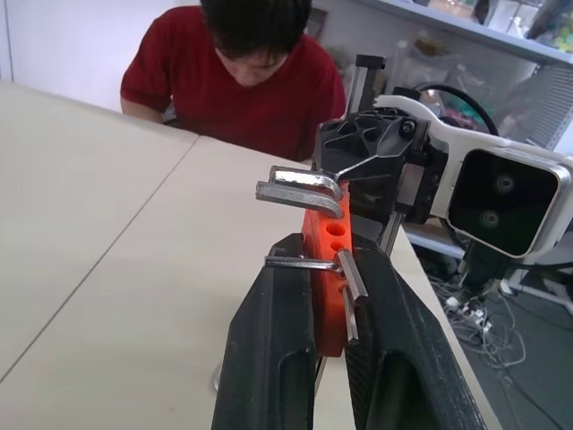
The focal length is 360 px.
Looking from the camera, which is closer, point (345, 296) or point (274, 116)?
point (345, 296)

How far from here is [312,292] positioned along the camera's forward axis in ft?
0.245

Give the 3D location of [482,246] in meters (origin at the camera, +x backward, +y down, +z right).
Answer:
(-0.164, 0.014, 0.091)

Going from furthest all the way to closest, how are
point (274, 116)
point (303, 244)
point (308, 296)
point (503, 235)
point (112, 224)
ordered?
point (274, 116) > point (112, 224) > point (503, 235) > point (303, 244) > point (308, 296)

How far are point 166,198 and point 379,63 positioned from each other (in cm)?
36.0

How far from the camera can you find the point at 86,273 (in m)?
0.314

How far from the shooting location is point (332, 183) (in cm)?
8.4

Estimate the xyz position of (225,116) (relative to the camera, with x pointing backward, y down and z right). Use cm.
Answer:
(-85.5, -24.4, -15.1)

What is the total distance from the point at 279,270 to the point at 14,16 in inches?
41.80

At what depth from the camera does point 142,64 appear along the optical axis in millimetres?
845

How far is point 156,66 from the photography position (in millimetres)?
837

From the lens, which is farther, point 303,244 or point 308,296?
point 303,244

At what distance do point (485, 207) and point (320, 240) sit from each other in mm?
109

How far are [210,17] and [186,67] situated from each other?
21.3 centimetres

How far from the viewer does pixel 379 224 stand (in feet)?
0.543

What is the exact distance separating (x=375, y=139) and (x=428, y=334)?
0.336 feet

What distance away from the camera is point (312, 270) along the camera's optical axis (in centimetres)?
7.1

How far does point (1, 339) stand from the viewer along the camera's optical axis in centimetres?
24.4

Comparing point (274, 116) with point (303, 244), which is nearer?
point (303, 244)

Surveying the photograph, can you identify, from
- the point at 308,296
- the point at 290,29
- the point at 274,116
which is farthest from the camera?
the point at 274,116

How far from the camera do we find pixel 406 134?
150 millimetres

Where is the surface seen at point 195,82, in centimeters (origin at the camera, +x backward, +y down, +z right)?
(-83.1, -31.7, -21.7)

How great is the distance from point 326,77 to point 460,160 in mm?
731
